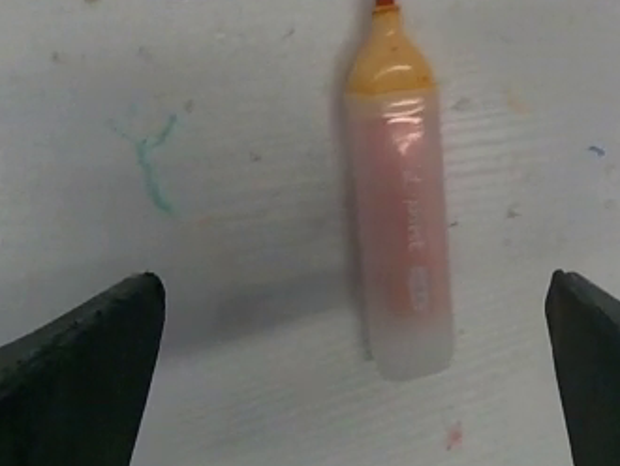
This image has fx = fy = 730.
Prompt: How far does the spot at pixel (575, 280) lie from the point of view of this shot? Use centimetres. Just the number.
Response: 14.0

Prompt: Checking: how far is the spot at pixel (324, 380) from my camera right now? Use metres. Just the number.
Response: 0.205

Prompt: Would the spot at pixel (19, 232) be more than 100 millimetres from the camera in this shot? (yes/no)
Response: yes

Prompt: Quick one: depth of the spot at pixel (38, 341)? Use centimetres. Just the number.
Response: 11.6

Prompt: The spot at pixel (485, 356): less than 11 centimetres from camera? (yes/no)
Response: no

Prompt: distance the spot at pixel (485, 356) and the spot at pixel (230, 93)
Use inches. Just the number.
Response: 4.2

